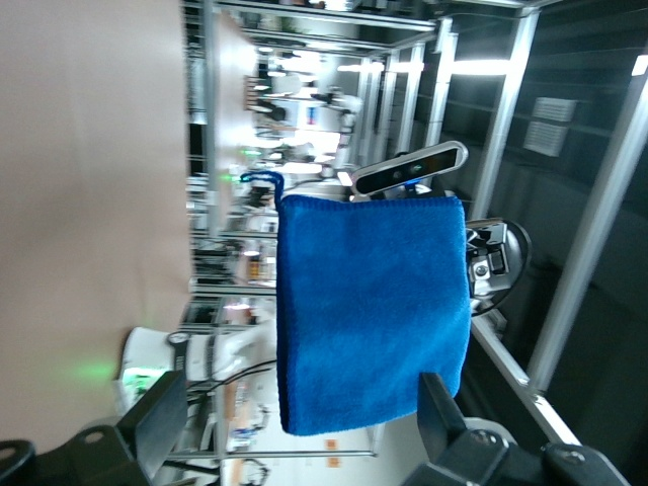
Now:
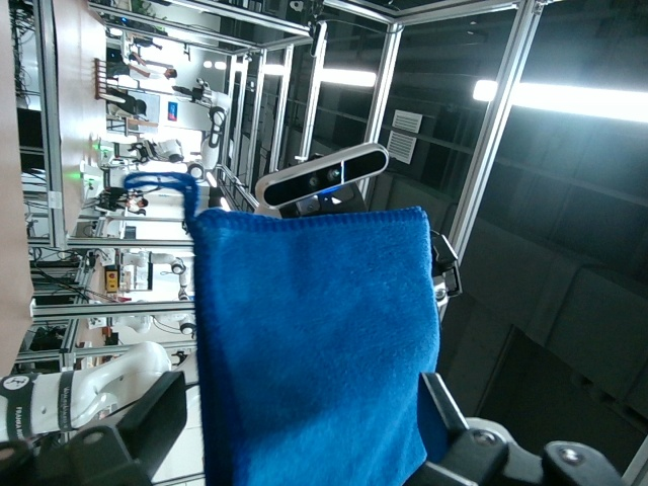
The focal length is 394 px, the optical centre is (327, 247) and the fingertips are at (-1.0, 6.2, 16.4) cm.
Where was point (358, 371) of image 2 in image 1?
[384, 310]
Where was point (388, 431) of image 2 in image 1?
[409, 360]
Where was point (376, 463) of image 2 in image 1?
[399, 381]
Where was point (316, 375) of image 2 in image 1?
[351, 306]
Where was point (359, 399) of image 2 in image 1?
[382, 327]
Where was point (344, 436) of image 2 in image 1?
[368, 350]
